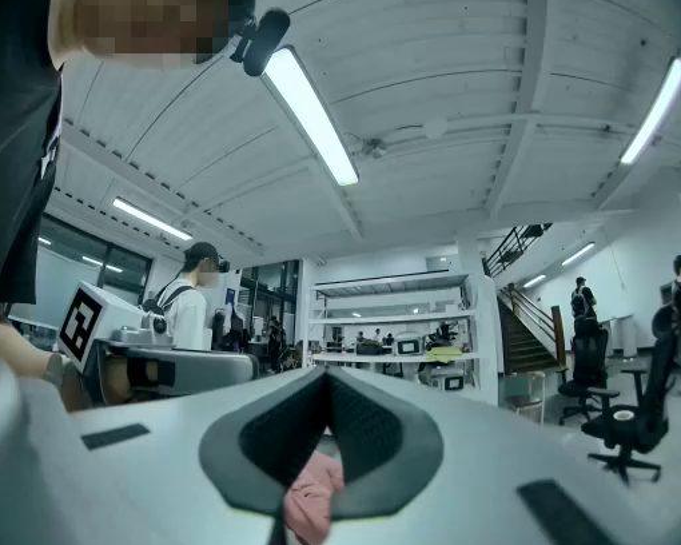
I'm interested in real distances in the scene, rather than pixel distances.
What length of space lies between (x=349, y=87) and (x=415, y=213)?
6.154 feet

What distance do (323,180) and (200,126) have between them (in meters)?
1.225

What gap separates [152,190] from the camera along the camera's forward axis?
5.401 feet

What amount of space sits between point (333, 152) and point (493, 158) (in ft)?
5.616

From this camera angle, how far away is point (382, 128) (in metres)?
1.503

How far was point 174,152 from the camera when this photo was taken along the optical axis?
1.424 metres

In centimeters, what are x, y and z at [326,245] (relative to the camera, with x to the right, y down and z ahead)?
(-22.0, -43.0, 312.3)

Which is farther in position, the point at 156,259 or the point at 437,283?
the point at 156,259

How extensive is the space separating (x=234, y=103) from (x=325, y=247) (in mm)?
2250

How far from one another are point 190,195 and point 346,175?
195.3 centimetres

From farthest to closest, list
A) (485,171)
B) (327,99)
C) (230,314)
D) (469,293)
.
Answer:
(230,314), (469,293), (485,171), (327,99)

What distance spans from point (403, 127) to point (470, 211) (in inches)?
66.71

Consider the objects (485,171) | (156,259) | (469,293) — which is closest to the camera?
(485,171)

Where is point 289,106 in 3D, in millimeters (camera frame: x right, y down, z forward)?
(-310, -1042, 1019)

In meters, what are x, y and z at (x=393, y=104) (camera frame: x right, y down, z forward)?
(0.429, -1.313, 1.289)

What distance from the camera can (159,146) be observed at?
4.279ft

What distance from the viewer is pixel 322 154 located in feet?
4.600

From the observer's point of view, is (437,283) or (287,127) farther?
(437,283)

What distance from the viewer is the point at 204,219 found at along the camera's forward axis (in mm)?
2359

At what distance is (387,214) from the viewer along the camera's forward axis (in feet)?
8.864

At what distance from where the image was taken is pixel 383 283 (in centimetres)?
225.2

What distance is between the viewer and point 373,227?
9.790 feet

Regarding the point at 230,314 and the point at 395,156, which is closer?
the point at 395,156
